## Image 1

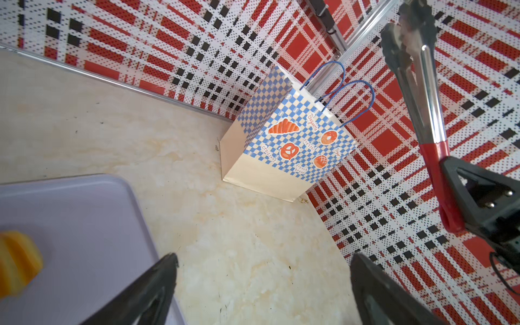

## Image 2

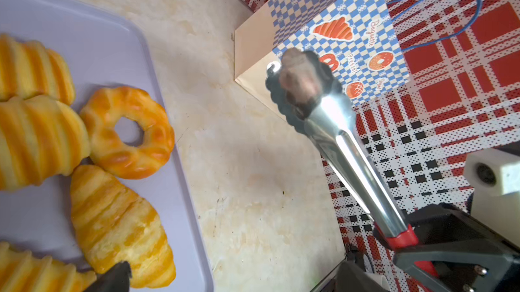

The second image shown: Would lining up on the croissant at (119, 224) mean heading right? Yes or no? no
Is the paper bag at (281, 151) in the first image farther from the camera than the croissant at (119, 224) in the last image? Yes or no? yes
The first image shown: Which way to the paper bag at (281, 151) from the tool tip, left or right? right
